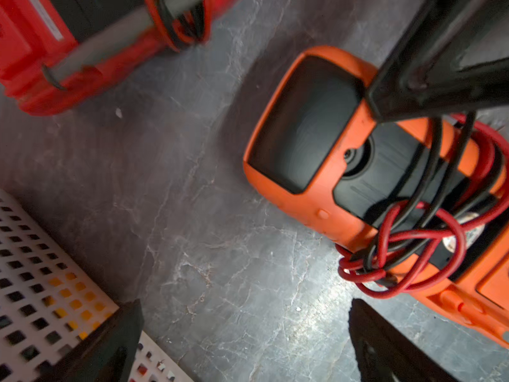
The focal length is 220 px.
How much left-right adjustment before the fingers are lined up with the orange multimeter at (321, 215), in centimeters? 4 cm to the right
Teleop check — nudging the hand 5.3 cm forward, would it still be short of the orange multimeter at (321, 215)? Nope
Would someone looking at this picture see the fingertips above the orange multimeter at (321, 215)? Nope
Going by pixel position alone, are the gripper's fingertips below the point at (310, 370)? Nope
